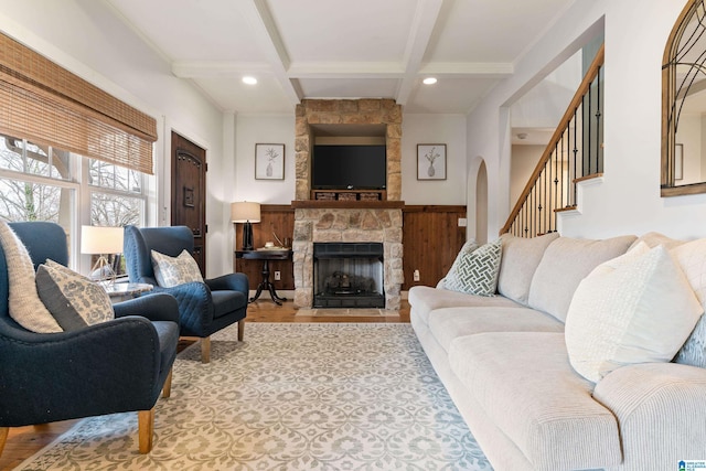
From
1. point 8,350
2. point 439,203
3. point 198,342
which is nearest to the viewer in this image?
point 8,350

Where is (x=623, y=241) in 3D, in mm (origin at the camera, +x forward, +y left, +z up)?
(1718, -1339, -27)

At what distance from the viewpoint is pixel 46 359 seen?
1.36 m

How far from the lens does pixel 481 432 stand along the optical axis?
1.33 m

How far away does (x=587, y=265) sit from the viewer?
1.78 meters

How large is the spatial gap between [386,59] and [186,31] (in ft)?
5.90

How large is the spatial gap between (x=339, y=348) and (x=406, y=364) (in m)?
0.61

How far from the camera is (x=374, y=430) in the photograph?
1.67 meters

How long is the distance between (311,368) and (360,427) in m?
0.78

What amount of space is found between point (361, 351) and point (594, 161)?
3.02m

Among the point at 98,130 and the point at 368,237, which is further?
the point at 368,237

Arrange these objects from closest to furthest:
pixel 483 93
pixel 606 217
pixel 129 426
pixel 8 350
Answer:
pixel 8 350 < pixel 129 426 < pixel 606 217 < pixel 483 93

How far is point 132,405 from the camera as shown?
4.76ft

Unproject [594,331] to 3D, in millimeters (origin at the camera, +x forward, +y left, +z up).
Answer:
(1149, -797, -317)

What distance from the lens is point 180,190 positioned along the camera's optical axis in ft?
12.4

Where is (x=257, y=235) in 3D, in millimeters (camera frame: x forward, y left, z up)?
(4992, 1371, 0)

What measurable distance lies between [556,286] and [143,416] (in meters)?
2.16

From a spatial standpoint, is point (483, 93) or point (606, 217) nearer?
point (606, 217)

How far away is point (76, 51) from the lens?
232 cm

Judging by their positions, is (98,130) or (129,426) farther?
(98,130)

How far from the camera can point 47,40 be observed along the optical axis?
6.91 ft

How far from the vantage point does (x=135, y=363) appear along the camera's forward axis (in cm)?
144

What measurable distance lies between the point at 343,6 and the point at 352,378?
105 inches
